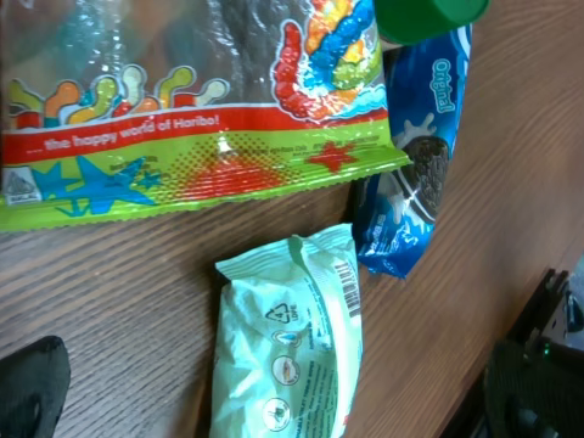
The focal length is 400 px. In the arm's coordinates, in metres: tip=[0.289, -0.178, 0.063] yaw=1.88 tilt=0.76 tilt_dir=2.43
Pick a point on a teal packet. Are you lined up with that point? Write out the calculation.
Teal packet: at (287, 359)
Spot straight below the gripper: (143, 291)
Offset right in the picture: about 0.052 m
Offset up in the picture: about -0.032 m
Picture right, in the arm's axes = (cos(yaw), sin(yaw)) = (cos(1.88), sin(1.88)) = (-0.304, 0.953)
Picture up, in the arm's axes = (-sin(yaw), cos(yaw)) = (-0.953, -0.304)
Move = offset right * picture right + offset up * picture up = 0.052 * (-0.304, 0.953) + (-0.032) * (-0.953, -0.304) = (0.015, 0.059) m
Target = tip + move = (0.289, -0.178) + (0.015, 0.059) = (0.304, -0.119) m
Distance to move = sqrt(0.015^2 + 0.059^2) = 0.061 m
Lined up (within 0.02 m)? 0.061 >= 0.02, so no
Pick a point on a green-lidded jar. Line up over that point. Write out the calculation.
Green-lidded jar: at (414, 20)
Spot straight below the gripper: (143, 291)
Offset right in the picture: about 0.059 m
Offset up in the picture: about 0.095 m
Picture right, in the arm's axes = (cos(yaw), sin(yaw)) = (cos(1.88), sin(1.88)) = (-0.304, 0.953)
Picture up, in the arm's axes = (-sin(yaw), cos(yaw)) = (-0.953, -0.304)
Move = offset right * picture right + offset up * picture up = 0.059 * (-0.304, 0.953) + 0.095 * (-0.953, -0.304) = (-0.108, 0.027) m
Target = tip + move = (0.289, -0.178) + (-0.108, 0.027) = (0.181, -0.151) m
Distance to move = sqrt((-0.108)^2 + 0.027^2) = 0.111 m
Lined up before the move (within 0.02 m)? 0.111 >= 0.02, so no
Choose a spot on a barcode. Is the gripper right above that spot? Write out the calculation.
Barcode: at (344, 269)
Spot straight below the gripper: (143, 291)
Offset right in the picture: about 0.082 m
Offset up in the picture: about 0.004 m
Picture right, in the arm's axes = (cos(yaw), sin(yaw)) = (cos(1.88), sin(1.88)) = (-0.304, 0.953)
Picture up, in the arm's axes = (-sin(yaw), cos(yaw)) = (-0.953, -0.304)
Move = offset right * picture right + offset up * picture up = 0.082 * (-0.304, 0.953) + 0.004 * (-0.953, -0.304) = (-0.029, 0.077) m
Target = tip + move = (0.289, -0.178) + (-0.029, 0.077) = (0.260, -0.101) m
Distance to move = sqrt((-0.029)^2 + 0.077^2) = 0.082 m
Lined up (within 0.02 m)? 0.082 >= 0.02, so no
